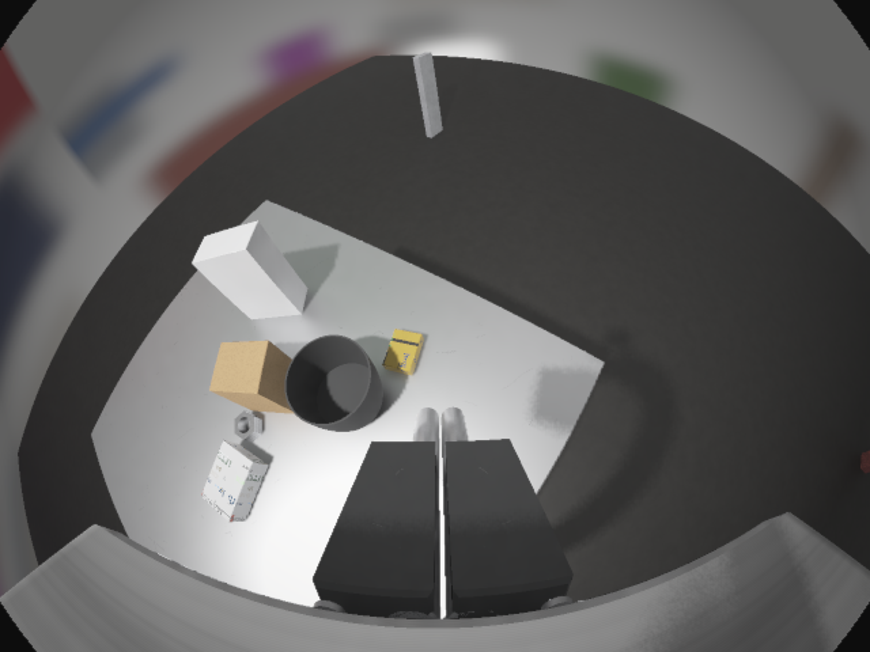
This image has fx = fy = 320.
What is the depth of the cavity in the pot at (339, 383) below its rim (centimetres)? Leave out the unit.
7.2
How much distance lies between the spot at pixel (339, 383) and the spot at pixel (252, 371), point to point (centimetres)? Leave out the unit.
12.3
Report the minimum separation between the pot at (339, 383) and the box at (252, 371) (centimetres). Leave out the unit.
2.0
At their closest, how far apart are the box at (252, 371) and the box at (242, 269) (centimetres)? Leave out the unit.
9.3
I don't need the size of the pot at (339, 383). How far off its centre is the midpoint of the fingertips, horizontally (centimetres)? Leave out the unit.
17.2
